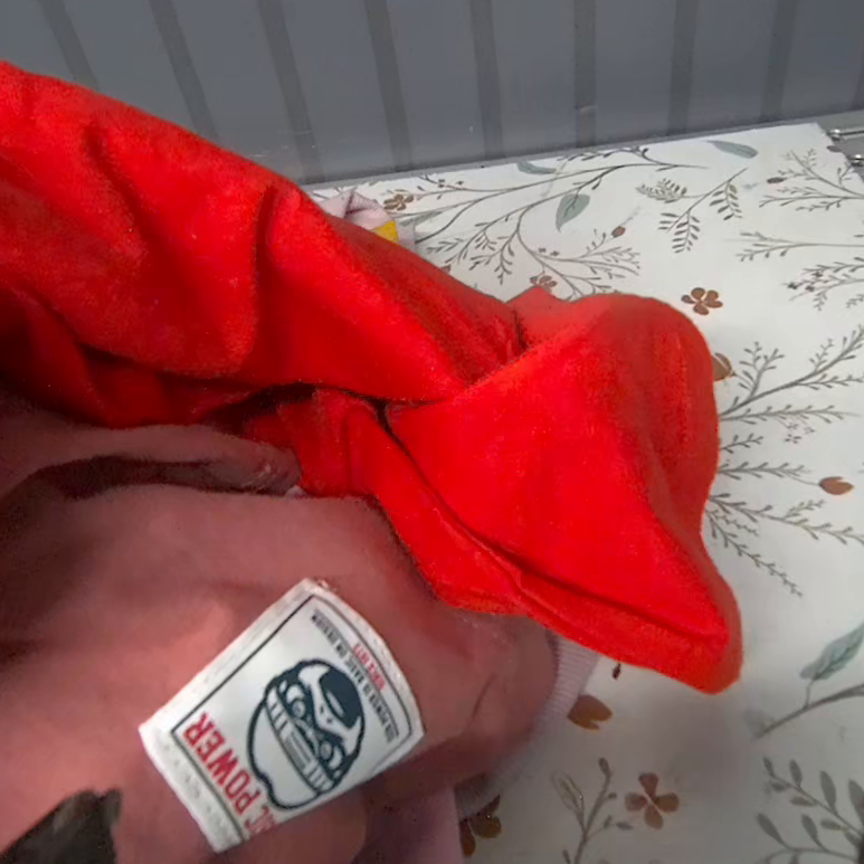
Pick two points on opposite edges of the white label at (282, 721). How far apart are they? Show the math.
True size ≈ 3.2 cm
Opposite edges: (228, 646), (335, 795)
Size in the image = √((335 − 228)² + (795 − 646)²) = 183 px
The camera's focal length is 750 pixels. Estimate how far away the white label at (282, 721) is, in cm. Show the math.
Depth = focal length × true size ÷ size in the image = 750 × 3.2 ÷ 183 = 13.1 cm
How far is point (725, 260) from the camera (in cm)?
33.8
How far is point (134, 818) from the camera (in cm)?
11.3
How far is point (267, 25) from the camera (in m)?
0.410
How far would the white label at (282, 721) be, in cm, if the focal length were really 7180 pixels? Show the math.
Depth = focal length × true size ÷ size in the image = 7180 × 3.2 ÷ 183 = 125.6 cm
